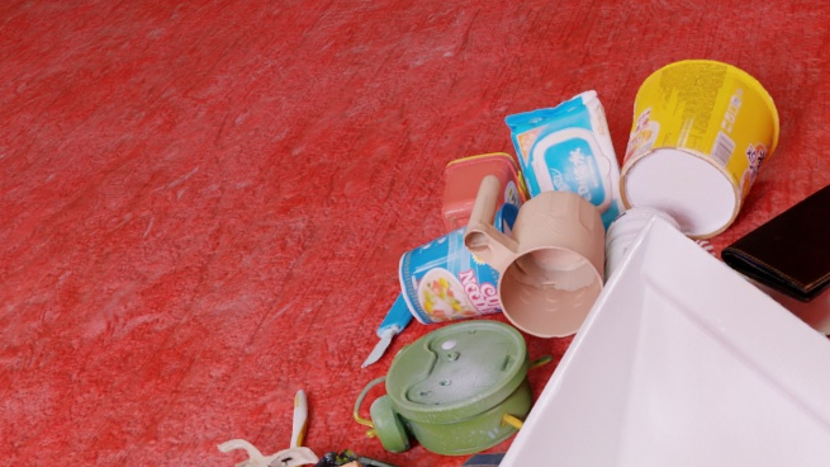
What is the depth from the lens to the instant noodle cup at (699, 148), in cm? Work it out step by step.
Edges: (733, 66), (662, 211)
Actual size across the line of sight ≈ 14.6 cm
Size in pixels = √((733 - 662)² + (211 - 66)²) = 161 px
Focal length ≈ 1160 px
Depth = focal length × actual size / size in pixels = 1160 × 14.6 / 161 = 105.2 cm
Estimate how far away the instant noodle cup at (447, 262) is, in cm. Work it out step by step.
Edges: (398, 273), (517, 213)
Actual size across the line of sight ≈ 12.1 cm
Size in pixels = √((517 - 398)² + (273 - 213)²) = 133 px
Depth = focal length × actual size / size in pixels = 1160 × 12.1 / 133 = 105.5 cm
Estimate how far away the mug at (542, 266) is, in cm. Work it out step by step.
Edges: (542, 192), (542, 338)
Actual size across the line of sight ≈ 11.9 cm
Size in pixels = 338 - 192 = 146 px
Depth = focal length × actual size / size in pixels = 1160 × 11.9 / 146 = 94.5 cm
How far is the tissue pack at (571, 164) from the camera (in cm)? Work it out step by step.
Edges: (568, 99), (606, 227)
Actual size across the line of sight ≈ 12.5 cm
Size in pixels = √((606 - 568)² + (227 - 99)²) = 134 px
Depth = focal length × actual size / size in pixels = 1160 × 12.5 / 134 = 108.2 cm
